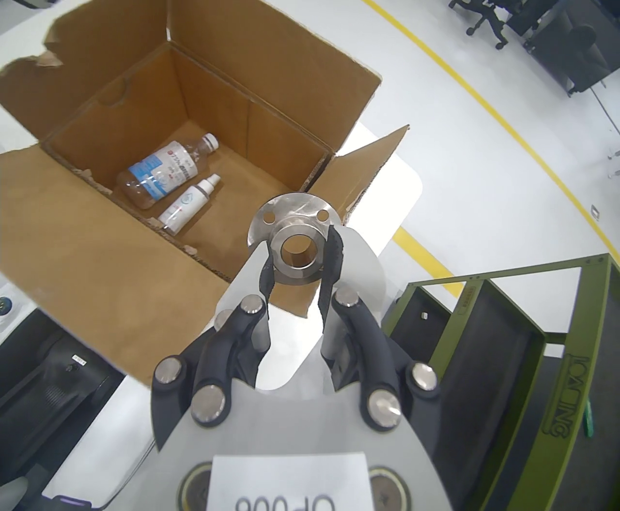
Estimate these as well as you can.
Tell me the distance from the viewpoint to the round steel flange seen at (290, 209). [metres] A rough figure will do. 0.13 m
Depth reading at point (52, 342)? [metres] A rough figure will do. 0.62 m
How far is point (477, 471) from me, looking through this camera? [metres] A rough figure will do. 0.65 m
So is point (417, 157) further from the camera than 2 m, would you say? No
